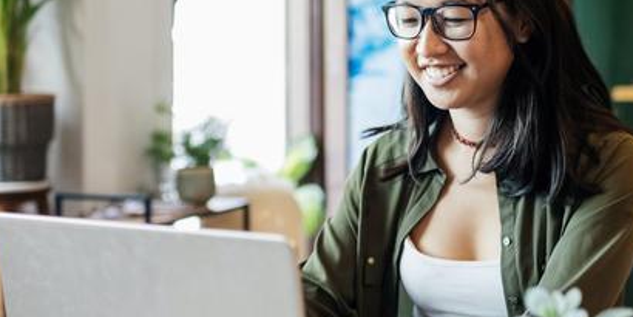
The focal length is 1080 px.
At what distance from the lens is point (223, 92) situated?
4.33m

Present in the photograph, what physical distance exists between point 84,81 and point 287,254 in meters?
2.87

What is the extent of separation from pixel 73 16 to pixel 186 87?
0.63 m

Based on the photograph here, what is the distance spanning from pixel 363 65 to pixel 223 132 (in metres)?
1.15

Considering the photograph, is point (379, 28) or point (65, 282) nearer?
point (65, 282)

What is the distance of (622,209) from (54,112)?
2.42 metres

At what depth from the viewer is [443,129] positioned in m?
1.58

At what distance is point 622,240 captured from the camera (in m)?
1.31

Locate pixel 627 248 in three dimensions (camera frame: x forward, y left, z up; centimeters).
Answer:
(131, -38, -11)

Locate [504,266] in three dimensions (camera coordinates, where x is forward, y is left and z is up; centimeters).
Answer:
(141, -24, -14)

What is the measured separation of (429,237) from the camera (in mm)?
1490

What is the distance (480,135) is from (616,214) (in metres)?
0.25

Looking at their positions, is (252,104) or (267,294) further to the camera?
(252,104)

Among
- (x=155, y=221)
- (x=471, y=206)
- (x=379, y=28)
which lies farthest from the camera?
(x=379, y=28)

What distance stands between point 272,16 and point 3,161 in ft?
6.04

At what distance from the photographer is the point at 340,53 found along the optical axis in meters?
4.65

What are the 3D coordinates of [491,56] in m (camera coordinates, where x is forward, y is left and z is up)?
(1.34, -0.22, 0.13)

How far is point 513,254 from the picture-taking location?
4.63 ft

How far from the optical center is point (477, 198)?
150 cm

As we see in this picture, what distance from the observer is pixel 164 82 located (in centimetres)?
385

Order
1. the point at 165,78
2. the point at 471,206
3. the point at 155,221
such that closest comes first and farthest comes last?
the point at 471,206
the point at 155,221
the point at 165,78

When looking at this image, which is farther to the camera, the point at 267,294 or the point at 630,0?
the point at 630,0

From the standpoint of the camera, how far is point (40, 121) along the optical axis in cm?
321
